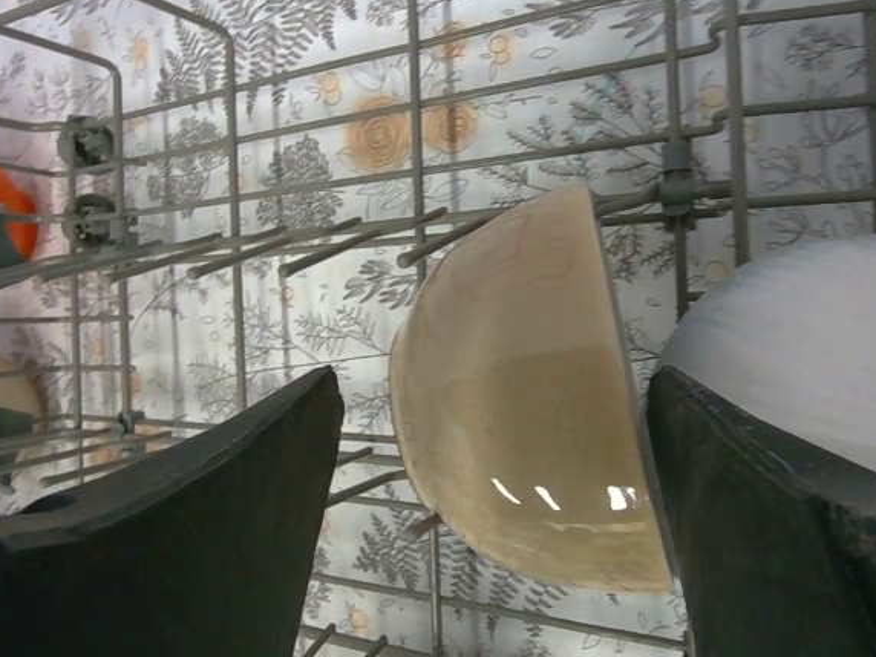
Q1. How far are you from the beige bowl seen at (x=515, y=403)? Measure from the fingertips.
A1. 0.3 inches

